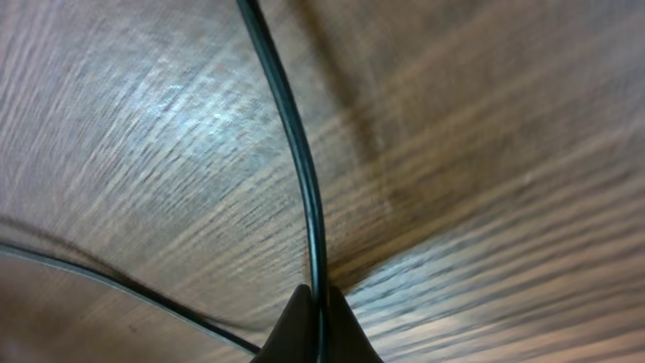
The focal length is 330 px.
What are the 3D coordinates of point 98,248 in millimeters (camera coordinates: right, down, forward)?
(-79, 24, 115)

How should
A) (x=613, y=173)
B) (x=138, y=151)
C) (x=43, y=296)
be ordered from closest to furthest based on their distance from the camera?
(x=613, y=173)
(x=138, y=151)
(x=43, y=296)

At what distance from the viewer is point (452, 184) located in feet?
0.228

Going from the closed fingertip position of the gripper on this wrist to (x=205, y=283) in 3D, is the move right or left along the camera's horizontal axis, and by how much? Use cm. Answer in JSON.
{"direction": "left", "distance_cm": 3.8}

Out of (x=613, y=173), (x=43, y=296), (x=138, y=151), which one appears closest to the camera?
(x=613, y=173)

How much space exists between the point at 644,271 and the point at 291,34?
0.089m

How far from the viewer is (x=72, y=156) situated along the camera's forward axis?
94 mm

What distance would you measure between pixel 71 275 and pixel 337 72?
0.448ft

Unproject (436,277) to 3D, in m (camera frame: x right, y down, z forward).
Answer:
(0.030, 0.025, 0.084)

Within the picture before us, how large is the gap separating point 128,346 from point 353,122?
0.521 feet

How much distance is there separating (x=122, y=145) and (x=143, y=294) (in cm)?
6.7

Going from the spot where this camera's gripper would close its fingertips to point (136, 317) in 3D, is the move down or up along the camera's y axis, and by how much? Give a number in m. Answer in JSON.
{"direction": "down", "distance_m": 0.022}

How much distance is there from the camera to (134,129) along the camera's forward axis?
8.3cm

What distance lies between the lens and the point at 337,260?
0.293 feet

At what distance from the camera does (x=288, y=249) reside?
0.301ft

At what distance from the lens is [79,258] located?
12.2cm

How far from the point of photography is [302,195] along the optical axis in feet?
0.249

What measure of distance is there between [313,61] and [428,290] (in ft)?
0.215

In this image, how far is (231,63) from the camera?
6.7 cm

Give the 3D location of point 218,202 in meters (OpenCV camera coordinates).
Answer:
(-0.027, 0.006, 0.089)

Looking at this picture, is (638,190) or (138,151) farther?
(138,151)

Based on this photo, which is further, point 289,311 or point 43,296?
point 43,296

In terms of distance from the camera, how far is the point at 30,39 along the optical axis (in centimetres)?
7.6

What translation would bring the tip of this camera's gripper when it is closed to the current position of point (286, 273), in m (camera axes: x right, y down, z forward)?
(-0.010, -0.007, 0.003)

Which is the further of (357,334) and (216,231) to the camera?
(216,231)

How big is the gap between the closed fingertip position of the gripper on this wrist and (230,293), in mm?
34

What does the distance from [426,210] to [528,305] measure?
0.038 metres
